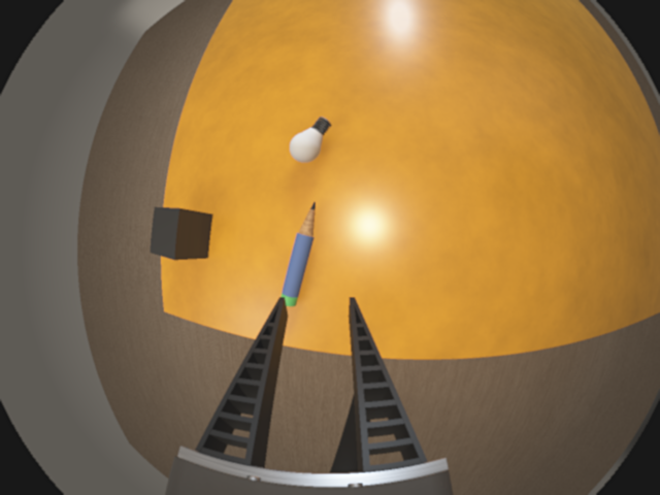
**Question:** The marker seen at <299, 260> is how far from the camera? [m] Leave out the unit.
**Answer:** 0.217

**Question:** Let me know the depth of the bulb seen at <309, 141>. [m] Leave out the unit.
**Answer:** 0.203

**Question:** I'd like the distance from the camera to point <323, 390>. [m] Leave out the unit.
**Answer:** 1.026

**Question:** In terms of distance from the camera, does point <437, 89> exceed point <123, 227>? True or false?
**Answer:** False.

**Question:** Camera distance of the block seen at <180, 233>? [m] Leave out the unit.
**Answer:** 0.215

